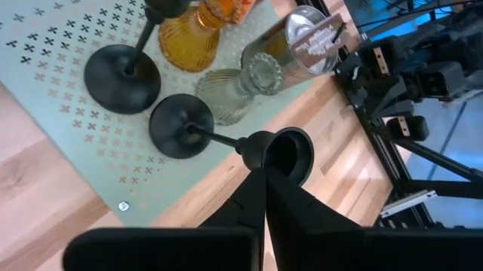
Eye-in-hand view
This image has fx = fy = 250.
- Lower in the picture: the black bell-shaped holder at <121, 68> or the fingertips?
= the fingertips
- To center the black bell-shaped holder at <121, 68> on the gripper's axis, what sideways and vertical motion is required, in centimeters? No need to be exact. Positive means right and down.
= [-12, -4]
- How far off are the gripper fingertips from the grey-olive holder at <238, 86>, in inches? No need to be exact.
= 6
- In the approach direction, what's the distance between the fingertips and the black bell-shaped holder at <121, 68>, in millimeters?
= 139
